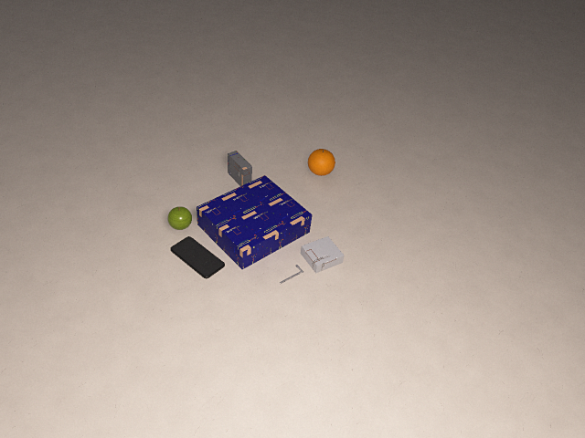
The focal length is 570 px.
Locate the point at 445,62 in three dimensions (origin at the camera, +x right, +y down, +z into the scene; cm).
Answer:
(62.8, -64.3, 233.8)

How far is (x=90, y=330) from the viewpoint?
126.3 centimetres

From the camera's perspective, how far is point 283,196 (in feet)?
5.06

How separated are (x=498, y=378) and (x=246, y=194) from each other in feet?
2.52

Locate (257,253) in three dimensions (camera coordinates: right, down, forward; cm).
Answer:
(-8.8, 8.6, 143.1)

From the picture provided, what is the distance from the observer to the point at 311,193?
65.56 inches

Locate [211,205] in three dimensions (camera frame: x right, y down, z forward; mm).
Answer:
(-212, -35, 1493)

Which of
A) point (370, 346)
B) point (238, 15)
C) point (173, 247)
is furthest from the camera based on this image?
point (238, 15)

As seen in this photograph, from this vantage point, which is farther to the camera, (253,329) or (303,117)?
(303,117)

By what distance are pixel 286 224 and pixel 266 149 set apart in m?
0.42

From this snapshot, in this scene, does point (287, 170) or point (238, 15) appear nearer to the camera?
point (287, 170)

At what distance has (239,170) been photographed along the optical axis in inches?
63.96

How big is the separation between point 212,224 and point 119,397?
19.00 inches

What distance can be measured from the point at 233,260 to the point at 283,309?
7.68 inches

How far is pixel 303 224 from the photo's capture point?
1.50m

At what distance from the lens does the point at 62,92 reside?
1943 millimetres

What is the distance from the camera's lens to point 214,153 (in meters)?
1.77

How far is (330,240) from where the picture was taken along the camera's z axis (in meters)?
1.49

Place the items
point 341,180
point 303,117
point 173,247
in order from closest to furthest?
point 173,247 → point 341,180 → point 303,117

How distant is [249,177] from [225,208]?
0.18 metres

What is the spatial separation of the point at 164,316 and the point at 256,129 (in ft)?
2.60

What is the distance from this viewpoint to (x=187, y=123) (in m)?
1.87
